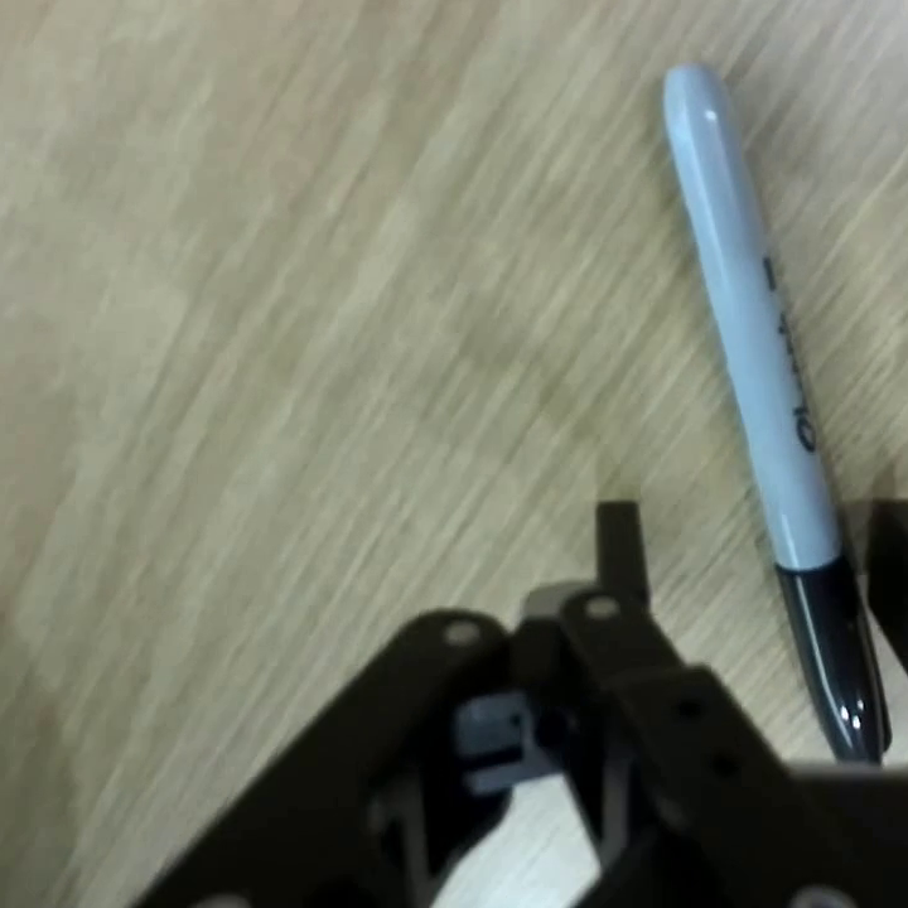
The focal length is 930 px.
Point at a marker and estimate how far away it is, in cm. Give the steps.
Position in the image: (700, 124)
Endpoints: (743, 423), (808, 406)
Size in pixels = √((808 − 743)² + (423 − 406)²) = 67 px
True size ≈ 1.1 cm
Depth = focal length × true size / size in pixels = 930 × 1.1 / 67 = 15.3 cm
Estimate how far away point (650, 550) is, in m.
0.168
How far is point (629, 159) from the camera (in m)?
0.149
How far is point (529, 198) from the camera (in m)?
0.150
